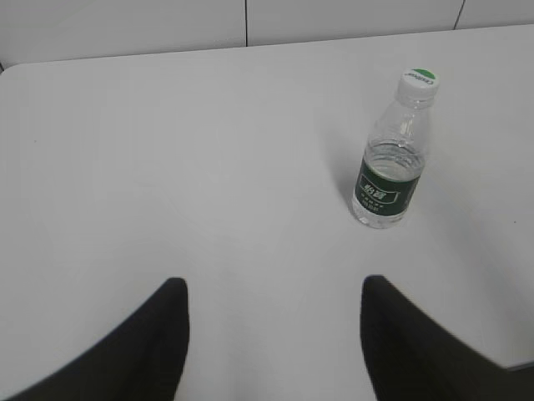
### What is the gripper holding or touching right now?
The gripper isn't holding or touching anything.

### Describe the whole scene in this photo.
A small clear plastic bottle with a dark green label and a white cap stands on a plain white table. Two dark gripper fingers reach in from the bottom edge of the photo. The rest of the tabletop is empty.

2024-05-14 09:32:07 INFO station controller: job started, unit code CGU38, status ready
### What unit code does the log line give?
CGU38

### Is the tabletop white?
Yes, it's white.

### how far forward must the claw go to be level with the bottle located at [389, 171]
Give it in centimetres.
26.5 cm from the fingertips.

